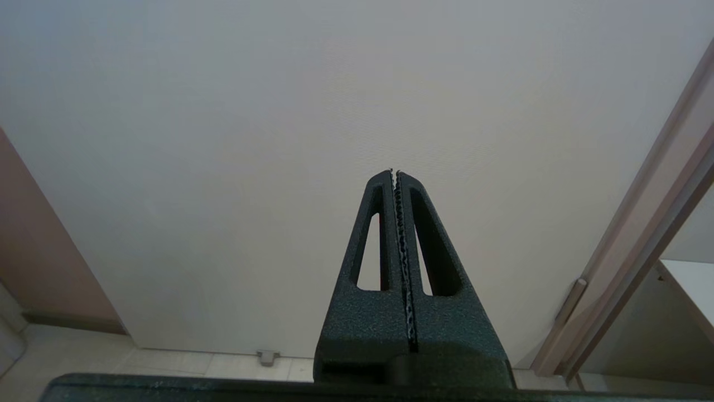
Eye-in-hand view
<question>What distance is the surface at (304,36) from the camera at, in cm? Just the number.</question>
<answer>33.2</answer>
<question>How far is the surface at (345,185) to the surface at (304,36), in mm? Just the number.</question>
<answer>181</answer>
